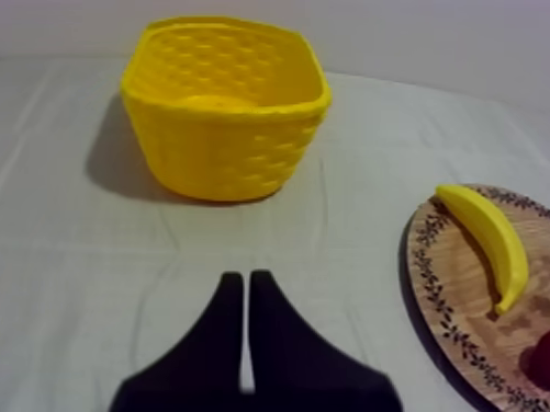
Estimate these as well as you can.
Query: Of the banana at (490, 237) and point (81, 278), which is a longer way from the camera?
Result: The farther one is the banana at (490, 237).
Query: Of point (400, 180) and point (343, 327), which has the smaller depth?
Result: That would be point (343, 327).
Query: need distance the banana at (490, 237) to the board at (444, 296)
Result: Best guess: 9.6 centimetres.
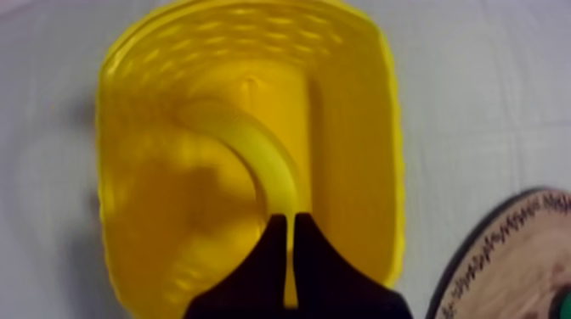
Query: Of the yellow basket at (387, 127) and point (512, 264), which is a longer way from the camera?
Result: The farther one is point (512, 264).
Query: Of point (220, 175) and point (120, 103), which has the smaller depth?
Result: That would be point (120, 103).
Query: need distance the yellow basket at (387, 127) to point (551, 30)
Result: Best guess: 38.3 centimetres.
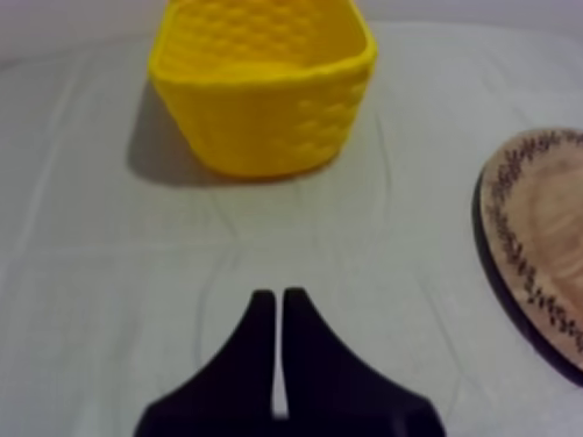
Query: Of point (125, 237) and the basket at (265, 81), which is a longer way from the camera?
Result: The farther one is point (125, 237).
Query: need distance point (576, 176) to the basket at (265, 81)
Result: Best guess: 34.1 centimetres.
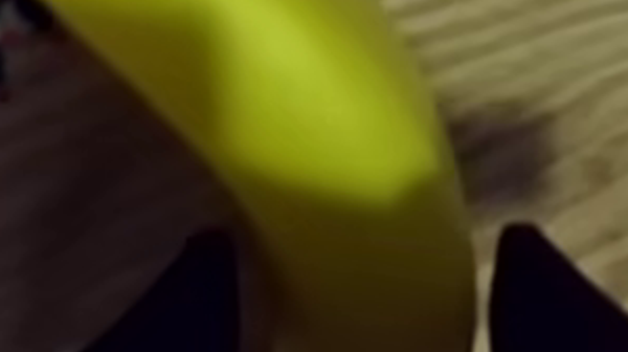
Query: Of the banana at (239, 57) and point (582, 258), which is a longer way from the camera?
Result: The farther one is point (582, 258).
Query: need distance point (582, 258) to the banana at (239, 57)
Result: Best guess: 11.1 centimetres.
